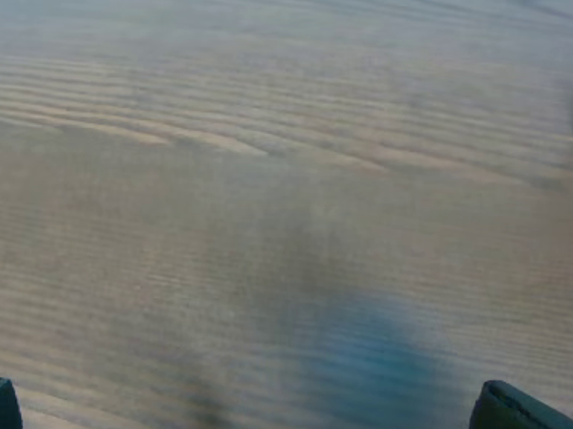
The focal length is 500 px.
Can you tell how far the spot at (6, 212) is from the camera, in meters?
0.26 meters
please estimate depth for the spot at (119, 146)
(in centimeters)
31 centimeters
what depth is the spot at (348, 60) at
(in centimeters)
39 centimeters
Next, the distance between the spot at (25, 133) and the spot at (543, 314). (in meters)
0.32 meters
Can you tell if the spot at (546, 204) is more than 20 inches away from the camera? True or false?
false
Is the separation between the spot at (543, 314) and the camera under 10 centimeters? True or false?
false
